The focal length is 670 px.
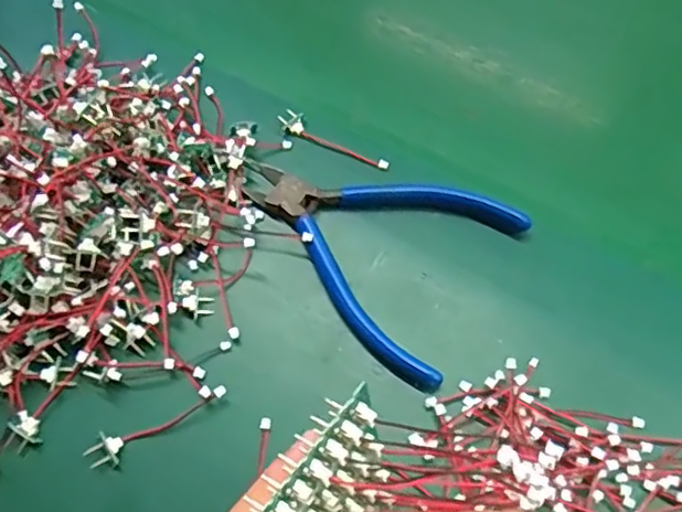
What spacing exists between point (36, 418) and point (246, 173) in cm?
16.1

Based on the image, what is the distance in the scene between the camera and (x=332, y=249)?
34.2 cm

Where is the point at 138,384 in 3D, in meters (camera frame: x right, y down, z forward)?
(-0.096, 0.061, 0.318)

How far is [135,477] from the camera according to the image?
0.988ft

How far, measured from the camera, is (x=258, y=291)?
34.2cm

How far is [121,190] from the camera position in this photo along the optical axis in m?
0.344

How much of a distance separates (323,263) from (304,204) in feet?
0.117

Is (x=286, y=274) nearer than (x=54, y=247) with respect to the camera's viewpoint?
No

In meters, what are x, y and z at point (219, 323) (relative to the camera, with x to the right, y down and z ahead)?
(-0.060, 0.034, 0.331)

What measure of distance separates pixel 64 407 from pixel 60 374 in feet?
0.051

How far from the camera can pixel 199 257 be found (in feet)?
1.119

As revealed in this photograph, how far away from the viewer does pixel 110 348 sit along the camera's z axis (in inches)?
12.82

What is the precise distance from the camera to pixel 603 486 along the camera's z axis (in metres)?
0.290

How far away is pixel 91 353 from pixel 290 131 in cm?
16.1

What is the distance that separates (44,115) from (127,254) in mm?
85

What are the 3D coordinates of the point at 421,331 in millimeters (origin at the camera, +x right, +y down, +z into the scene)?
(39, 37, 327)

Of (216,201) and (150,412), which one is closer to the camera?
(150,412)

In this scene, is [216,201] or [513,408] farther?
[216,201]

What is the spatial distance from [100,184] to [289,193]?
95 millimetres

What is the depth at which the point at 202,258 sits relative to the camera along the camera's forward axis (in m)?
0.342

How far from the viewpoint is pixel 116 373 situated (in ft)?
1.022
